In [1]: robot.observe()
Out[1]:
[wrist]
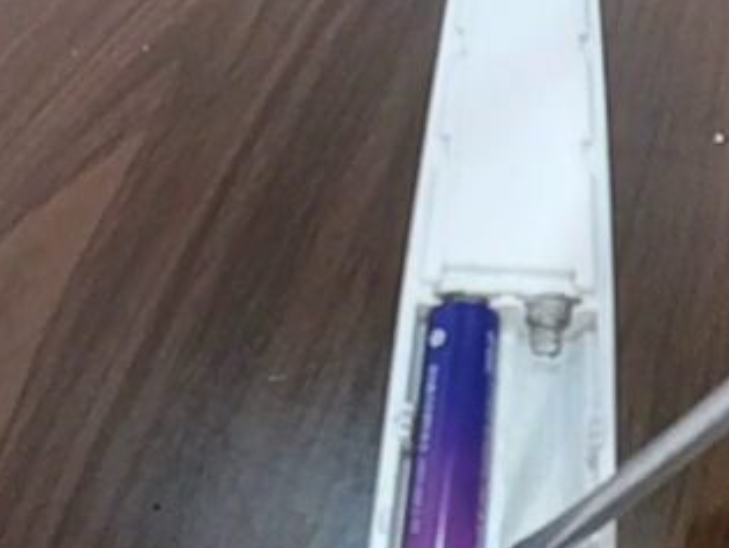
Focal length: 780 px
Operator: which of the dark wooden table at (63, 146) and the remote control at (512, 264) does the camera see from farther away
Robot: The dark wooden table
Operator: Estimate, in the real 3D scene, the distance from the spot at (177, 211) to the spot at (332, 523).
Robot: Approximately 6.8 cm
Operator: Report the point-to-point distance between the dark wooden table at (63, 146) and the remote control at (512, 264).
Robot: Approximately 10.6 cm
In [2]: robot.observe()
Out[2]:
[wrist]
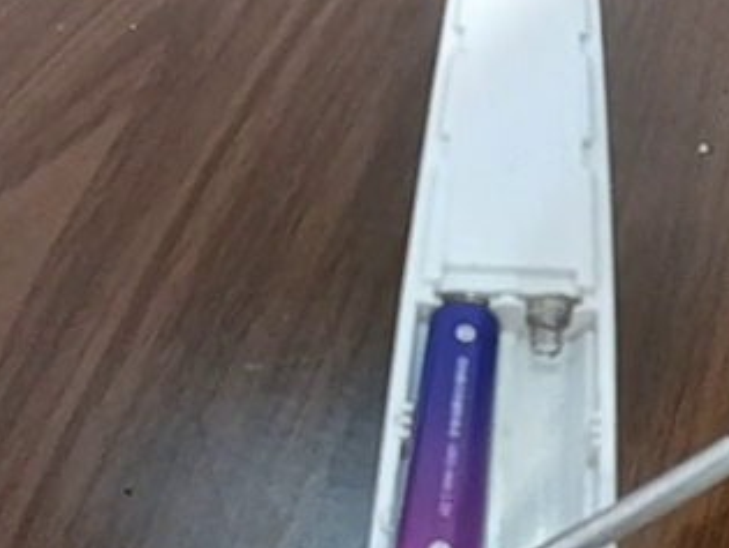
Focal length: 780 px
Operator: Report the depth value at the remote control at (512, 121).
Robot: Approximately 12.2 cm
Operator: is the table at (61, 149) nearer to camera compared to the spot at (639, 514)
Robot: No
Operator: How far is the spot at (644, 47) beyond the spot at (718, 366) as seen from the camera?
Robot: Approximately 4.4 cm
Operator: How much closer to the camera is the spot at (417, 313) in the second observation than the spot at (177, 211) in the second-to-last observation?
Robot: 4.1 cm
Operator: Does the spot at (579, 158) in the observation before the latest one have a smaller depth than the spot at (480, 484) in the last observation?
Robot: No
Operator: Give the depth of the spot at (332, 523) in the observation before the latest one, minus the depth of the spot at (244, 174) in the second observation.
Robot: -3.6 cm
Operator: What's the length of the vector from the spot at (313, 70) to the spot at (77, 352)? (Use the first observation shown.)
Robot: Approximately 7.8 cm
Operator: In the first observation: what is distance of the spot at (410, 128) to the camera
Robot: Approximately 15.3 cm
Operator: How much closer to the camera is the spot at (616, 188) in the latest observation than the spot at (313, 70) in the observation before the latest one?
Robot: 2.3 cm
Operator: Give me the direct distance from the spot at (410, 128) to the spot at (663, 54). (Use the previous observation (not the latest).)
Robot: Approximately 6.1 cm
